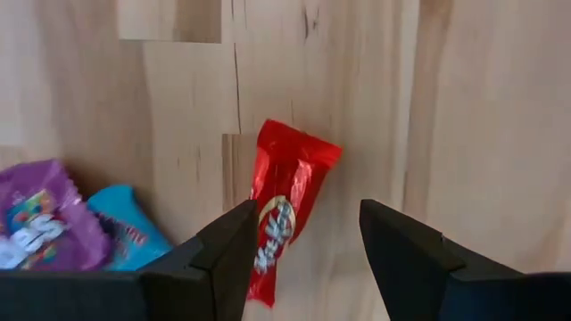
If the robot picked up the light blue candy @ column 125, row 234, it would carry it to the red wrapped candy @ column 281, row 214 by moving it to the right in the frame.
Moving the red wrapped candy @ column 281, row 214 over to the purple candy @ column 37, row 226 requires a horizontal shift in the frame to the left.
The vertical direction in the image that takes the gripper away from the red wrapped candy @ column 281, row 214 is up.
